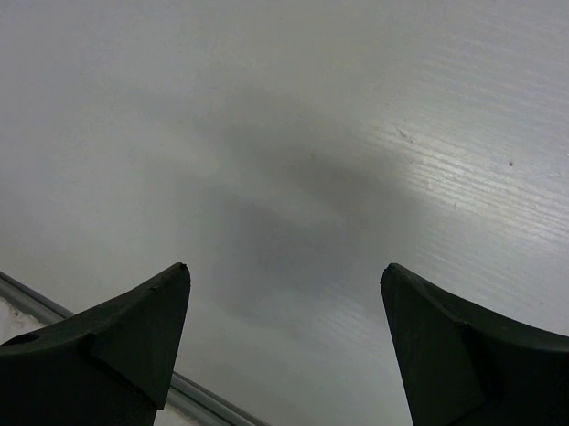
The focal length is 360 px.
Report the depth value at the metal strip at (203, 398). about 282 millimetres
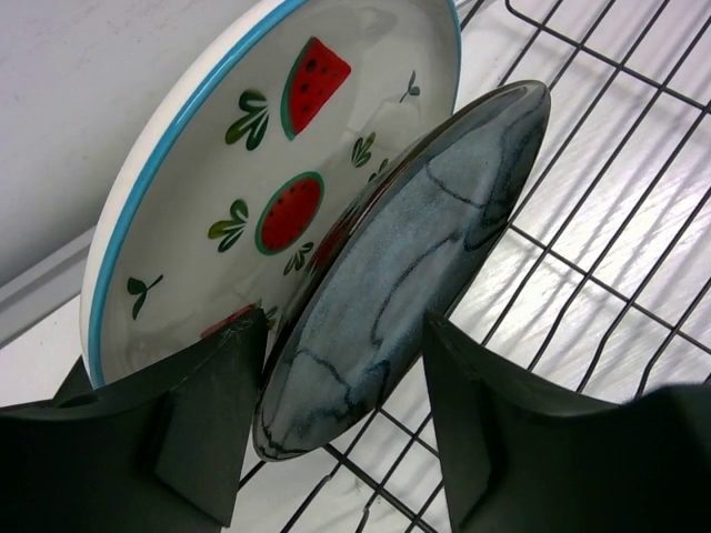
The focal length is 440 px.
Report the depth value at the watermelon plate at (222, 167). about 131 millimetres
